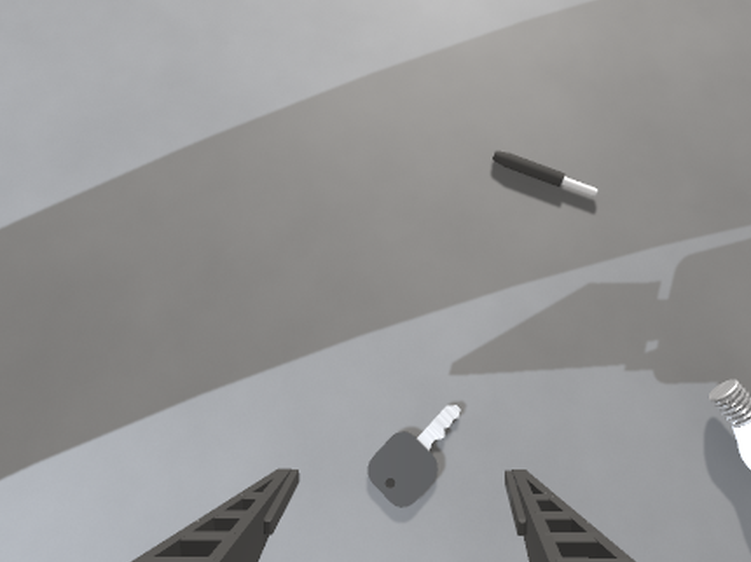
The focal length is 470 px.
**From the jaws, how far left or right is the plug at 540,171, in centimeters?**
6.0 right

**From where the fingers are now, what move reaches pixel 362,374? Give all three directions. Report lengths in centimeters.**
2.2 left, then 1.0 up, then 6.3 forward

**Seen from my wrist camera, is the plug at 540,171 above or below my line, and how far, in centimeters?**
9.9 up

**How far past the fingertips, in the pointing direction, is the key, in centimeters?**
4.8

